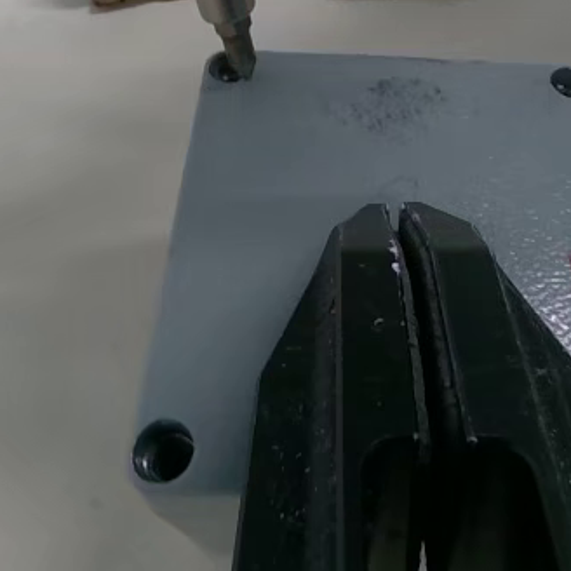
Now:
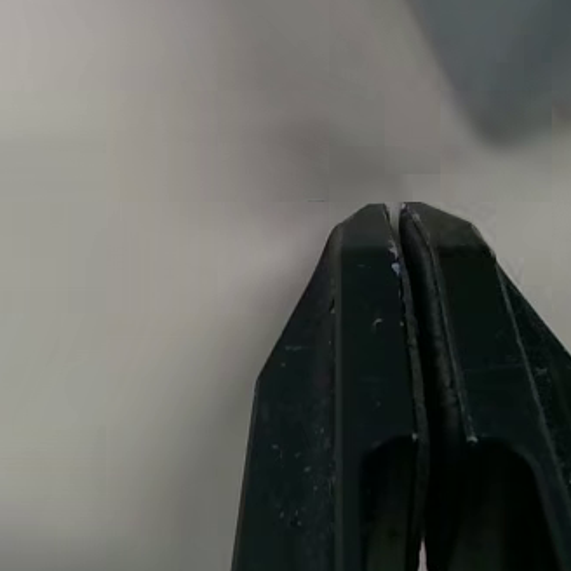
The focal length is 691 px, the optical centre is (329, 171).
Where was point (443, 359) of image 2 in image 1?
on the gripper
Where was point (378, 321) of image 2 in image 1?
on the gripper
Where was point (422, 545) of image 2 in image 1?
on the gripper
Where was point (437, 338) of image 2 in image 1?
on the gripper
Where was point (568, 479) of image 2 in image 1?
on the gripper
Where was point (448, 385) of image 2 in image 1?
on the gripper
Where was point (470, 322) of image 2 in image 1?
on the gripper
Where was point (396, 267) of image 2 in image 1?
on the gripper
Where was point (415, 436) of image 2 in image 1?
on the gripper
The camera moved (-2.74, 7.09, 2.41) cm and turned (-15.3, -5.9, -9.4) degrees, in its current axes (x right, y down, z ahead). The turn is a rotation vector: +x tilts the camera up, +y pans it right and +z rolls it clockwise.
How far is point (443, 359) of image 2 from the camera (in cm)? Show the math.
Same point in image 1: it moves with the camera, so can't triangulate
Estimated depth ~ 6.5 cm
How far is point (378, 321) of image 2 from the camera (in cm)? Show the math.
Same point in image 1: it moves with the camera, so can't triangulate
Estimated depth ~ 6.7 cm
